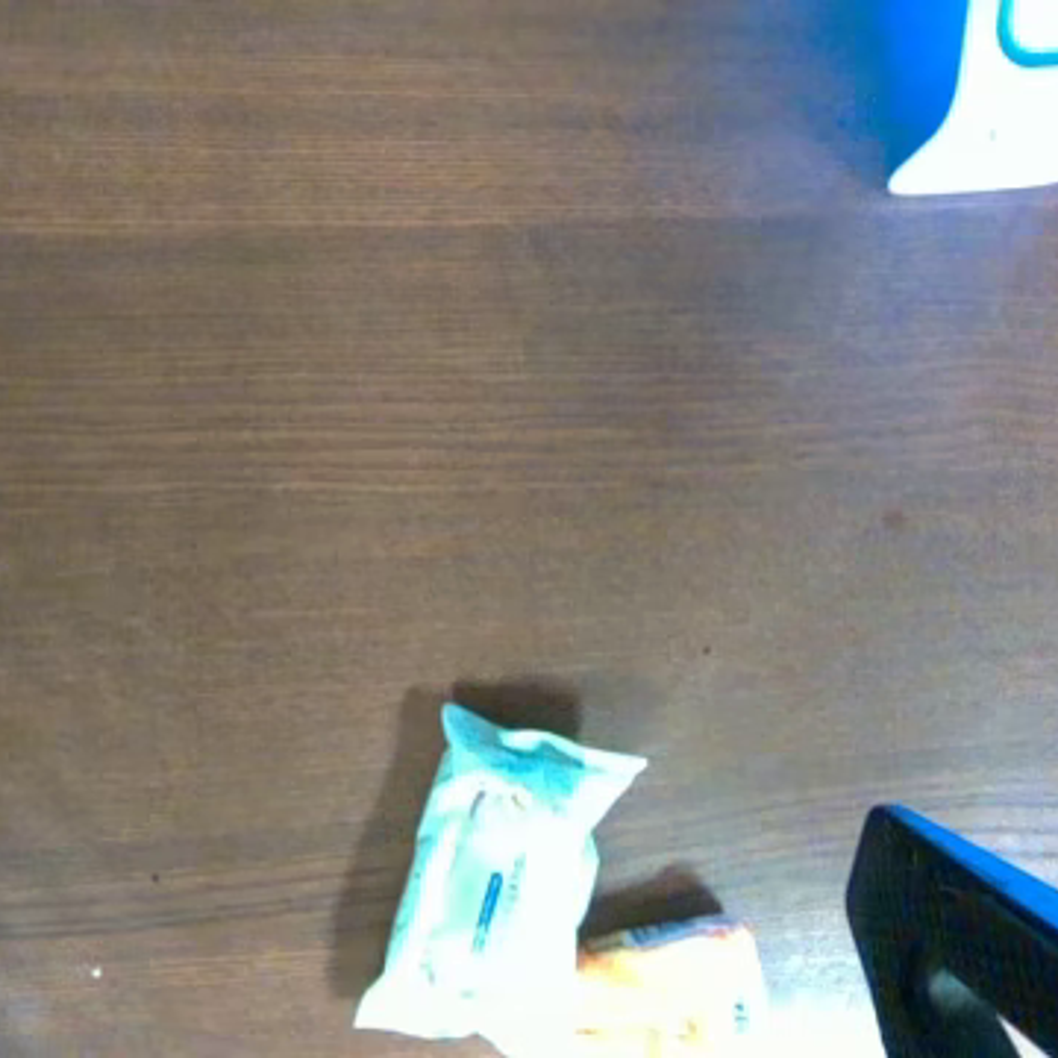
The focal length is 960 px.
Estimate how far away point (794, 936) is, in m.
0.39
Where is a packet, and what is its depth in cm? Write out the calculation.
Location: (480, 959)
Opposite edges: (413, 868), (582, 916)
Size in pixels = √((582 - 413)² + (916 - 868)²) = 176 px
Physical size ≈ 6.5 cm
Depth = focal length · physical size / size in pixels = 960 · 6.5 / 176 = 35.5 cm
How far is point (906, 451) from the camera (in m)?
0.39
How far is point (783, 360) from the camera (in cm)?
38.6
